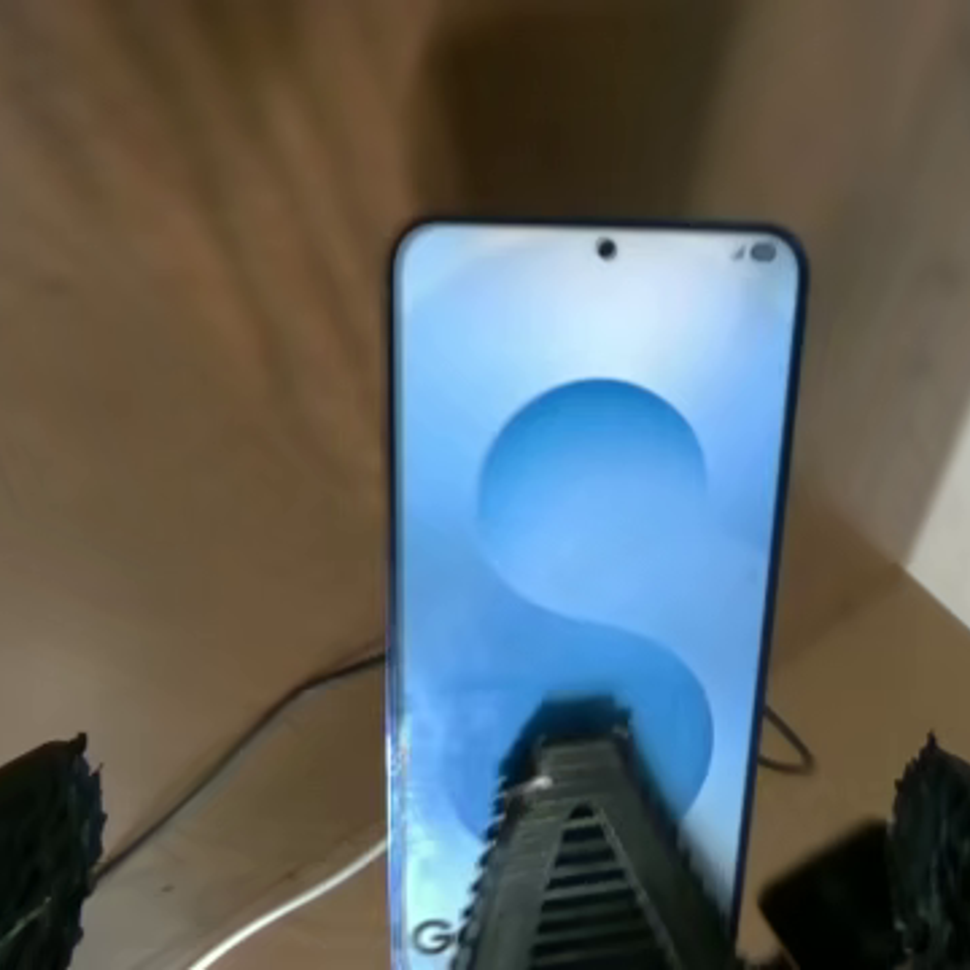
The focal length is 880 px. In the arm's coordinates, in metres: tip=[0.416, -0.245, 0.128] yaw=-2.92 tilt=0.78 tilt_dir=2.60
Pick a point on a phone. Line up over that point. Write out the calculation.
Phone: pixel (621, 577)
Where the gripper would land: (71, 174)
Gap right in the image ≈ 0.045 m
Gap up in the image ≈ -0.037 m
Image right, in the arm's axes = (cos(yaw), sin(yaw)) = (cos(-2.92), sin(-2.92)) = (-0.976, -0.220)
Image up, in the arm's axes = (-sin(yaw), cos(yaw)) = (0.220, -0.976)
Move = gap right * image right + gap up * image up = 0.045 * (-0.976, -0.220) + (-0.037) * (0.220, -0.976) = (-0.052, 0.026) m
Goal = tip + move = (0.416, -0.245) + (-0.052, 0.026) = (0.364, -0.219) m
Distance to move = sqrt((-0.052)^2 + 0.026^2) = 0.058 m
Lined up already (within 0.02 m)? 0.058 >= 0.02, so no
